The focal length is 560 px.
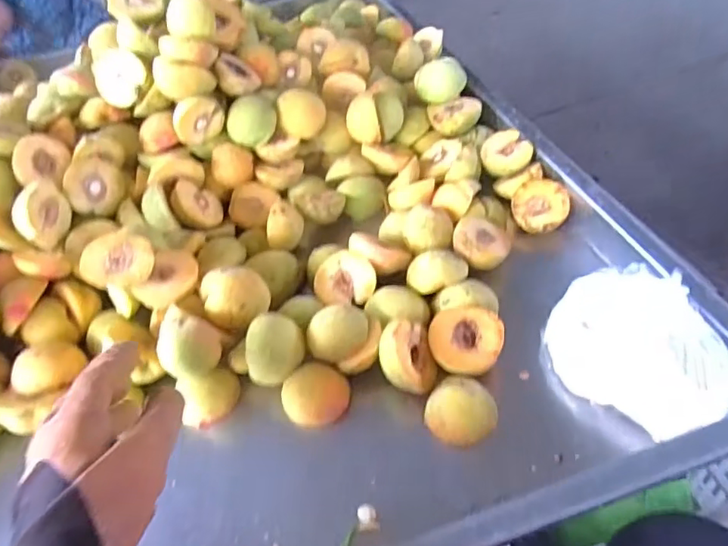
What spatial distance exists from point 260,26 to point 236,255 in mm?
370

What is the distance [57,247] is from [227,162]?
20.7 centimetres

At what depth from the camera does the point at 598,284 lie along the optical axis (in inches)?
19.74

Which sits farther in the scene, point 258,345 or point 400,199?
point 400,199

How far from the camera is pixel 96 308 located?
0.58m

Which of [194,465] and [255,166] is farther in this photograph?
[255,166]

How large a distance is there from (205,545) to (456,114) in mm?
556

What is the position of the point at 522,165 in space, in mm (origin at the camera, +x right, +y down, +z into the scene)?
(184, -124, 648)

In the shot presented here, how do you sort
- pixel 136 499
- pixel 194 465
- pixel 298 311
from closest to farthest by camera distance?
pixel 136 499
pixel 194 465
pixel 298 311

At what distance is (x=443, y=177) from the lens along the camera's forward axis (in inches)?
26.03

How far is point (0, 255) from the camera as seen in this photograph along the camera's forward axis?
549 mm

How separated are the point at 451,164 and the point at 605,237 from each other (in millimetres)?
198

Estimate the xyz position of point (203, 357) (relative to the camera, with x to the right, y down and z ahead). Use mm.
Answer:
(-143, 75, 505)

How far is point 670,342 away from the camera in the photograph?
1.452 ft

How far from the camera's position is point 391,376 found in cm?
47.3

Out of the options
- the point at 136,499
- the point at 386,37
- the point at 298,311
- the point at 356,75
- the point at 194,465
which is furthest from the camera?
the point at 386,37

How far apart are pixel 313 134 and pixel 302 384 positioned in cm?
33.6

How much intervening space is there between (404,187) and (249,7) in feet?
1.16

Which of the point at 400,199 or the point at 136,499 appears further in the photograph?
the point at 400,199

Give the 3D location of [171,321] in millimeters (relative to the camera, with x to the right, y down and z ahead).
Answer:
(-171, 42, 501)

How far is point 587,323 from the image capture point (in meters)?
0.50

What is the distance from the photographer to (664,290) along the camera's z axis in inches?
18.08

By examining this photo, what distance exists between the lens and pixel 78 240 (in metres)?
0.58
